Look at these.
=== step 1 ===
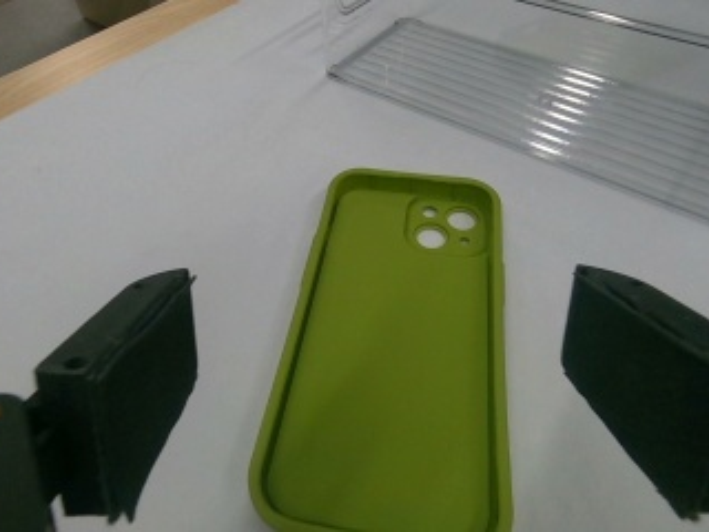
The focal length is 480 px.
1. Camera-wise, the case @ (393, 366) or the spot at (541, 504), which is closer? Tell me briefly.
The spot at (541, 504) is nearer the lens.
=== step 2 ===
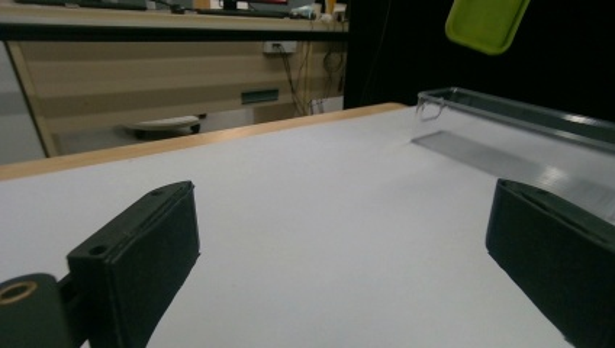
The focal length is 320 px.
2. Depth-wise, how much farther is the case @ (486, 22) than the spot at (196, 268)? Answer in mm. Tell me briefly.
The gap is 115 millimeters.
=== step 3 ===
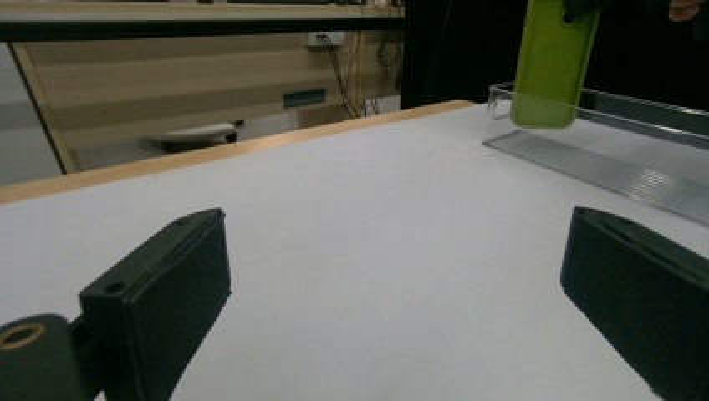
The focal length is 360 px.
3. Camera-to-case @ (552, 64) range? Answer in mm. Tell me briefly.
The case @ (552, 64) sits about 425 millimeters away.
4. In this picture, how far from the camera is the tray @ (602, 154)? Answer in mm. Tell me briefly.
The camera is 380 millimeters from the tray @ (602, 154).
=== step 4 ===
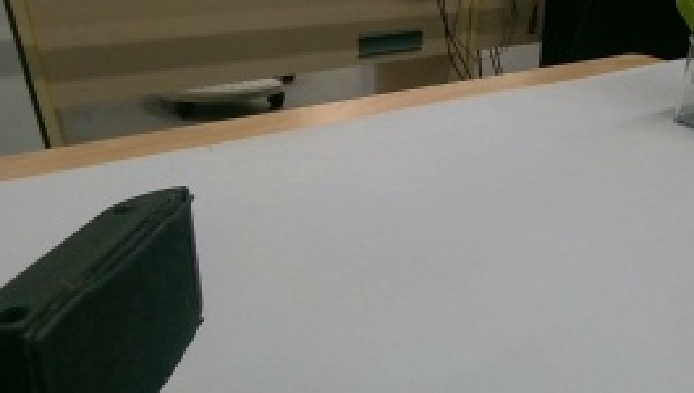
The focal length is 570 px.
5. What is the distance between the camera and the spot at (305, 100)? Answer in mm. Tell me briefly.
2240 millimeters or so.
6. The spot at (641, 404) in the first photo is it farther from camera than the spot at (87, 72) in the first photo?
no
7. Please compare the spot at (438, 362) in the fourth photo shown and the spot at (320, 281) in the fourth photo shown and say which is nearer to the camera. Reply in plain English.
Going with the spot at (438, 362) in the fourth photo shown.
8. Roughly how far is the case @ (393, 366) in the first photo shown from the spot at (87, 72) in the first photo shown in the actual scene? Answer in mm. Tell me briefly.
The distance is about 330 millimeters.
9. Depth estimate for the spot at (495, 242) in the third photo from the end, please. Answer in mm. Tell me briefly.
Depth: 93 millimeters.
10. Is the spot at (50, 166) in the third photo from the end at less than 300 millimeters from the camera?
no
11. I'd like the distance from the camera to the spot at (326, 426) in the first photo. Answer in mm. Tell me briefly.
Looks like 159 millimeters.
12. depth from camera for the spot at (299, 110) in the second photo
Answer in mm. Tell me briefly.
It's 1777 millimeters away.
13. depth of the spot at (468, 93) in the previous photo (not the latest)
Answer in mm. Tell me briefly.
Looks like 1327 millimeters.
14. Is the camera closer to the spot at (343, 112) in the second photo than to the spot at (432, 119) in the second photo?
no
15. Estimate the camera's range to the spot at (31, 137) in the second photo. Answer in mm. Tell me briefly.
1105 millimeters from the camera.
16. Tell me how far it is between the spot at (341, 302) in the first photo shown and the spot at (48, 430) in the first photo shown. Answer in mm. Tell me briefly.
Just about 133 millimeters.
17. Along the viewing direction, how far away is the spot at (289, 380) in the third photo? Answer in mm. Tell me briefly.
Maybe 177 millimeters.
